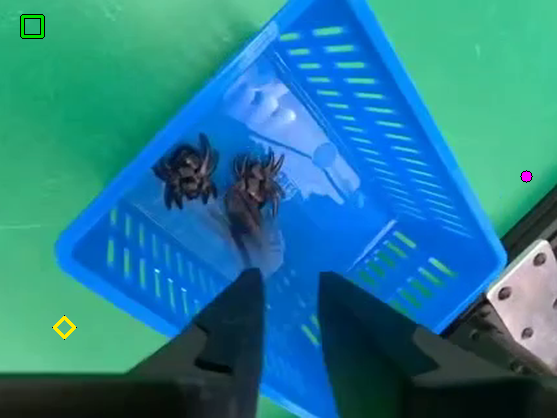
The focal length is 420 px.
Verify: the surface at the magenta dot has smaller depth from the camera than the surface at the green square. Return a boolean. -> false
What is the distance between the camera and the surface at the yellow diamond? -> Maybe 16.9 cm.
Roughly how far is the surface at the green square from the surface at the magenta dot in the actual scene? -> Roughly 23.5 cm in a straight line.
